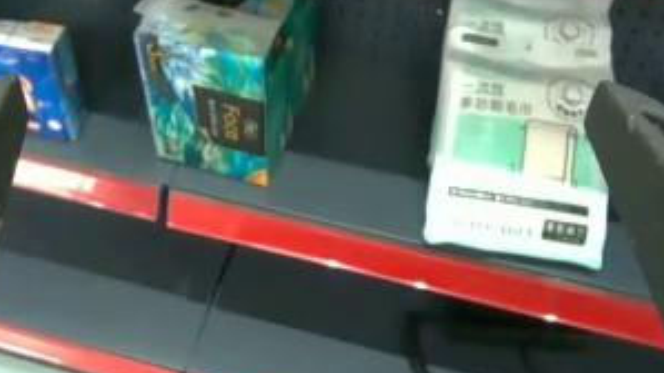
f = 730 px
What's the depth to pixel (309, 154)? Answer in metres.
0.811
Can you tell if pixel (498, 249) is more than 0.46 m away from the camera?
yes
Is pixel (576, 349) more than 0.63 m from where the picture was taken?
yes
